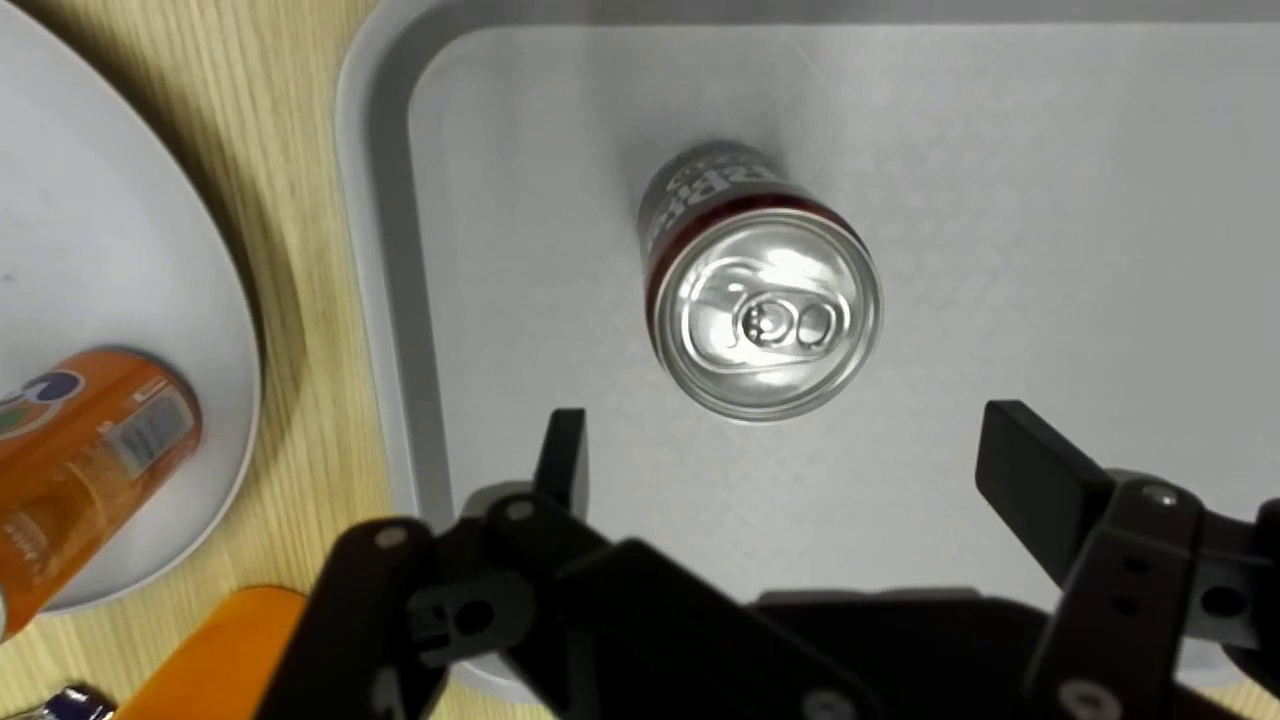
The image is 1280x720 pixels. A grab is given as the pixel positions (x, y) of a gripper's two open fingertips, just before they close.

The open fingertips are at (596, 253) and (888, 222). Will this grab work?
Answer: Yes

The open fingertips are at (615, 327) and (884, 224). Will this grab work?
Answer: Yes

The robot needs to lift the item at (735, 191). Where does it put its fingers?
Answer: [[622, 340], [881, 214]]

